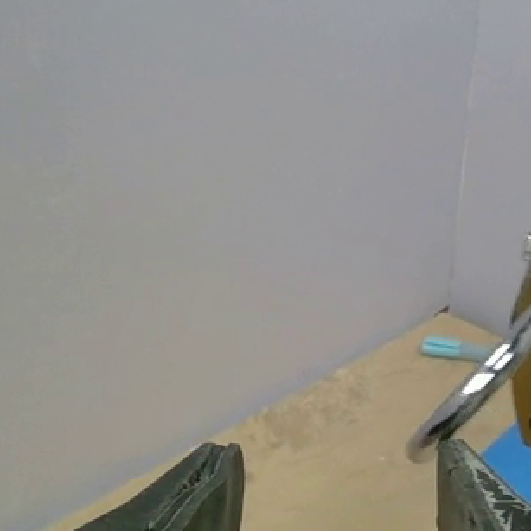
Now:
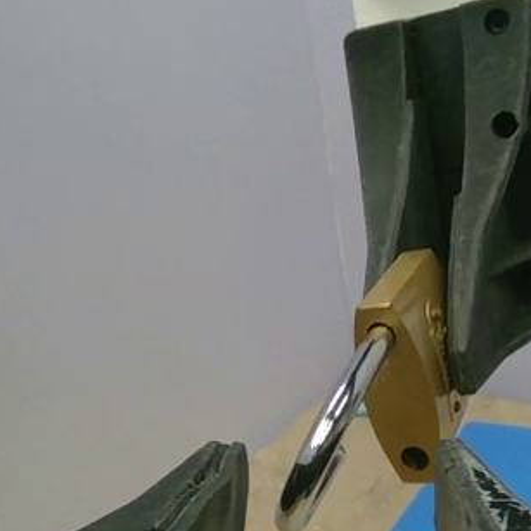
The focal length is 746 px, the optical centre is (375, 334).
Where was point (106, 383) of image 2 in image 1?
[214, 274]
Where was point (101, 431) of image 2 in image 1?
[200, 319]
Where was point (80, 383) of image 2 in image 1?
[191, 269]
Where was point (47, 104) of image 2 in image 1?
out of view
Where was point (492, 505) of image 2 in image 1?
on the gripper
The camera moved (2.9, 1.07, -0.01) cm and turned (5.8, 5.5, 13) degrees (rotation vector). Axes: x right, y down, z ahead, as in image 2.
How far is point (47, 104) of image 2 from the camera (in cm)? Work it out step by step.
Same point in image 1: out of view, so can't triangulate
Estimated depth ~ 58.6 cm
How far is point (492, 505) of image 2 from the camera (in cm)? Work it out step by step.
Same point in image 1: it moves with the camera, so can't triangulate
Estimated depth ~ 10.4 cm
